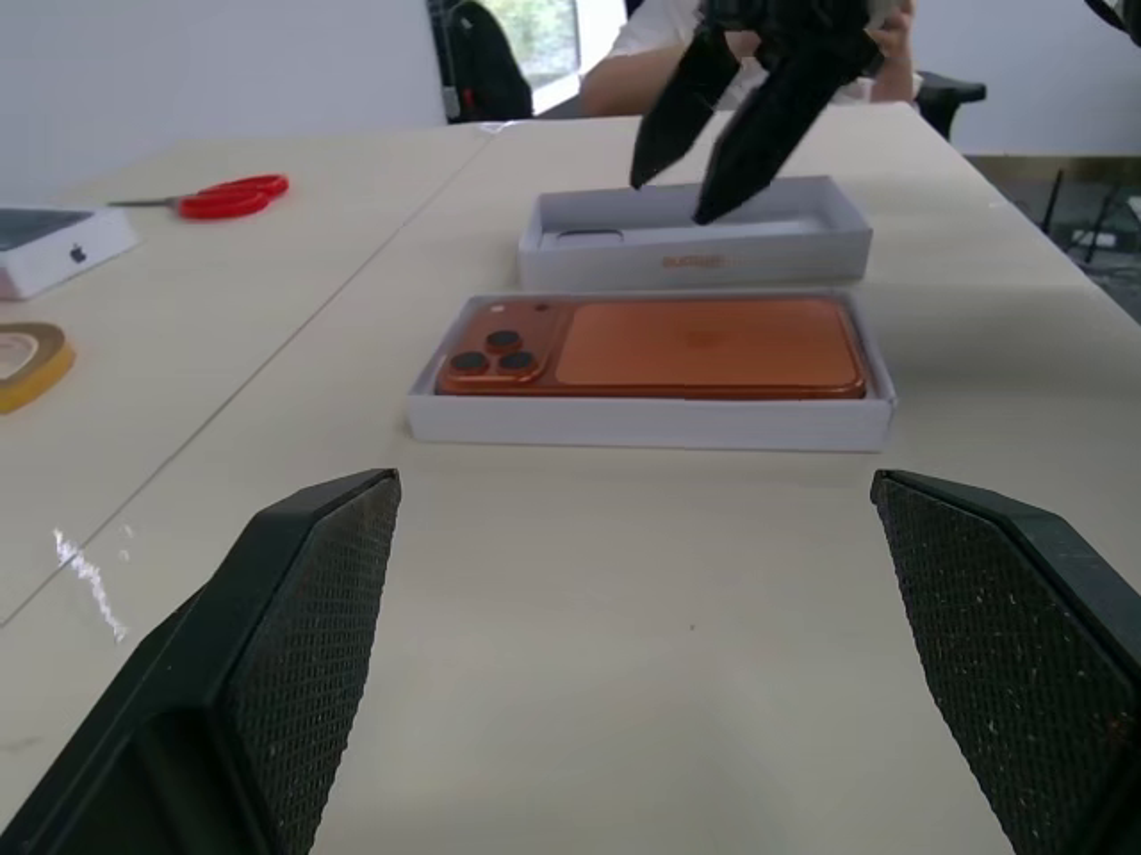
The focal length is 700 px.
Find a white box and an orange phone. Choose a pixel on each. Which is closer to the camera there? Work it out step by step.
White box: pixel (639, 257), depth ≈ 36.5 cm
Orange phone: pixel (738, 348), depth ≈ 26.7 cm
Depths: 26.7 < 36.5
Closer to the camera: orange phone
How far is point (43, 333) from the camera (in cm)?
36.7
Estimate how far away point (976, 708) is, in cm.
7.8
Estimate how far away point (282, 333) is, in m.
0.360
